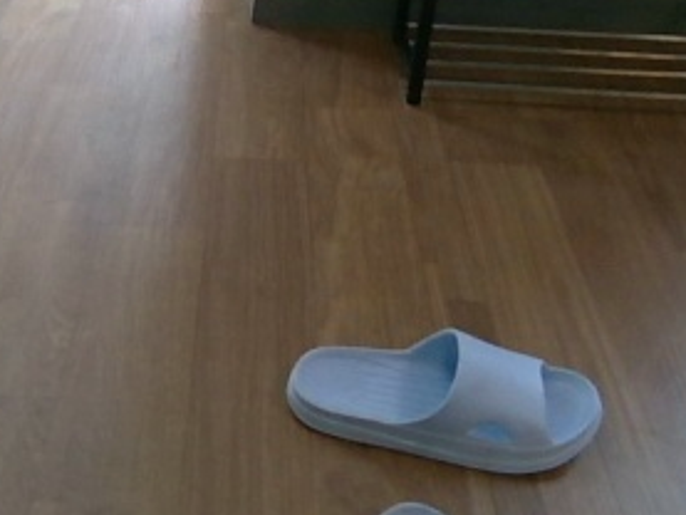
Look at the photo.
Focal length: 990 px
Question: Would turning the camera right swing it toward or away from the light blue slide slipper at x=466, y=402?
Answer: toward

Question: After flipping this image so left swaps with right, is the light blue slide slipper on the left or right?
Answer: left

